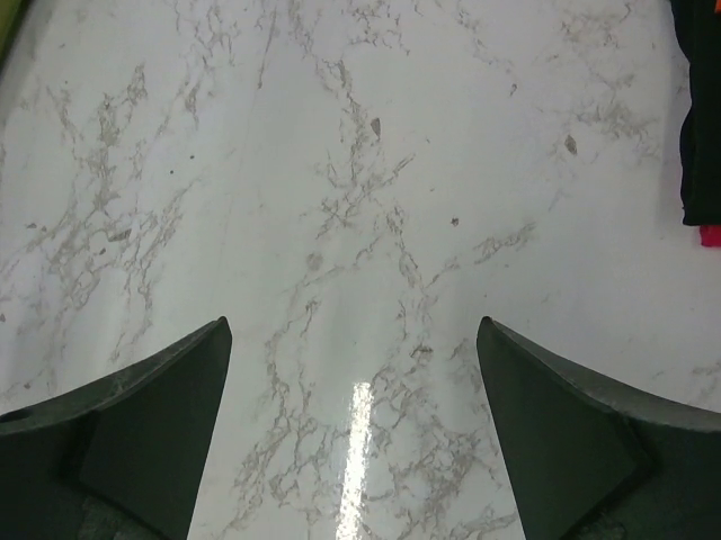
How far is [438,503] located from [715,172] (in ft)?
0.675

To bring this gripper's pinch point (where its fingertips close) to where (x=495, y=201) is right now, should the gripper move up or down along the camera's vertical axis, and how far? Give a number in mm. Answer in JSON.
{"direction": "up", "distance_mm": 63}

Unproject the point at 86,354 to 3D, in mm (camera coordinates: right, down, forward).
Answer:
(-221, 68, 354)

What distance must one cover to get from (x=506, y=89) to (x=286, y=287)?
0.195 metres

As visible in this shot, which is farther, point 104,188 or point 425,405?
point 104,188

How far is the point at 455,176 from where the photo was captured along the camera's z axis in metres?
0.279

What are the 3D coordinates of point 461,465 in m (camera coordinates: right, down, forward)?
(0.055, 0.103, 0.232)

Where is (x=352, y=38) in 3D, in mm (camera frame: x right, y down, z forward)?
(-5, -183, 344)

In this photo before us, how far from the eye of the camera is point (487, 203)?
0.876 feet

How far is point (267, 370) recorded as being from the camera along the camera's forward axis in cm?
29.0

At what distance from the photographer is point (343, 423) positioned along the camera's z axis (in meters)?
0.262

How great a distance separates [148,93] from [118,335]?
0.234 meters

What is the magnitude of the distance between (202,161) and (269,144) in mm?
66

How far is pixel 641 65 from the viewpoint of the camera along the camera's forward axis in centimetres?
25.6

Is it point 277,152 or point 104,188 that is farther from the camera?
point 104,188

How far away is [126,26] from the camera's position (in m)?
0.465

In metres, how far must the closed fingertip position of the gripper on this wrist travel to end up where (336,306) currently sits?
0.136

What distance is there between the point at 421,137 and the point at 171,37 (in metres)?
0.299

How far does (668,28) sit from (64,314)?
48.6cm

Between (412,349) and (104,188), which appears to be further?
(104,188)

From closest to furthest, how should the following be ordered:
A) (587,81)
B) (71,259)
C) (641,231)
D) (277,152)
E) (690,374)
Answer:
(690,374) → (641,231) → (587,81) → (277,152) → (71,259)

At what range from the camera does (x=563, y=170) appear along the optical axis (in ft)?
0.838

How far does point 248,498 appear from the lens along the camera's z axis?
27.0cm

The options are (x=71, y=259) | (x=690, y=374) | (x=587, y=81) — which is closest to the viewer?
(x=690, y=374)

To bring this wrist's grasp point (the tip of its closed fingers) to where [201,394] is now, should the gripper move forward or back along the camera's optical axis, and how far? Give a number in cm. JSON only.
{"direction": "back", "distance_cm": 2.6}

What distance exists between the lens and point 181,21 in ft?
1.415

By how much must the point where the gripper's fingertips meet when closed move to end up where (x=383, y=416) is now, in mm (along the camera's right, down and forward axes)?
(16, 64, 105)
